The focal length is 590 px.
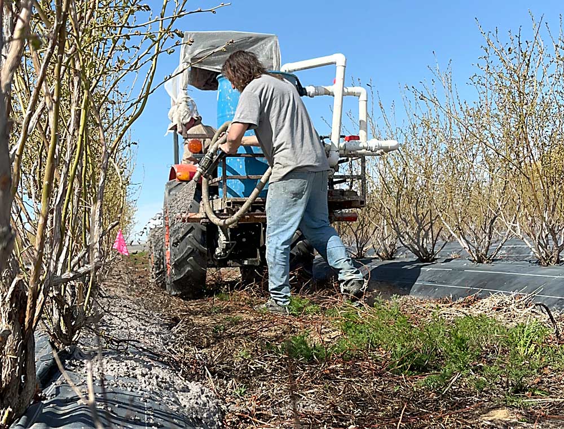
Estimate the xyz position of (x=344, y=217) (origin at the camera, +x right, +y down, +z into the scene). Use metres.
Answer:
(0.57, 0.03, 5.39)

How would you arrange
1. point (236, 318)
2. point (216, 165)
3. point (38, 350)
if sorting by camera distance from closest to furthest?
point (38, 350)
point (236, 318)
point (216, 165)

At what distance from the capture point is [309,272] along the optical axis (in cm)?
552

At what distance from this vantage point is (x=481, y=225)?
650cm

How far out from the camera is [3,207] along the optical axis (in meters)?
0.76

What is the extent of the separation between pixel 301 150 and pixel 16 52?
3.28 meters

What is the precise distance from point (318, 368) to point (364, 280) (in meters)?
1.63

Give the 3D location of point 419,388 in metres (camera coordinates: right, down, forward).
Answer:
(0.59, 0.74, 2.51)

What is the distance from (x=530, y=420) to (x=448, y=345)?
25.9 inches

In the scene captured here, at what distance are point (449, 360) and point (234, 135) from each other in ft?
7.12

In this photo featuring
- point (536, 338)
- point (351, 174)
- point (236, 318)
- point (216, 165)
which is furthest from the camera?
point (351, 174)

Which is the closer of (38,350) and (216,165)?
(38,350)

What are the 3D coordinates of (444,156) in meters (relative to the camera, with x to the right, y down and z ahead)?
(1.89, -0.68, 6.88)

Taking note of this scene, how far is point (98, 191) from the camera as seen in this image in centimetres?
225

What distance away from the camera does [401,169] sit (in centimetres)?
717

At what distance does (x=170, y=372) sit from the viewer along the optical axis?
236 cm

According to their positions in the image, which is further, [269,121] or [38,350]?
[269,121]

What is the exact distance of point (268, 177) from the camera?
4488mm

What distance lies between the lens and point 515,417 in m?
2.22

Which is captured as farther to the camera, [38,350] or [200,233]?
[200,233]

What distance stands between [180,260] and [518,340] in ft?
9.16

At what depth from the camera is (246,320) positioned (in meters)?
3.80

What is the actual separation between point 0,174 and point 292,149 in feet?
11.8
